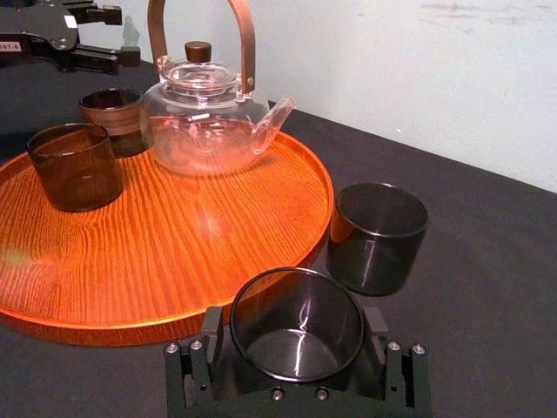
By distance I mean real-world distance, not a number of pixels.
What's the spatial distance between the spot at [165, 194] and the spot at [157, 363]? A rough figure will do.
0.18 m
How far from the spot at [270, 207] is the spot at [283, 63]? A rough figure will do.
0.31 m
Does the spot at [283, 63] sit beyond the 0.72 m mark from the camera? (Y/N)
N
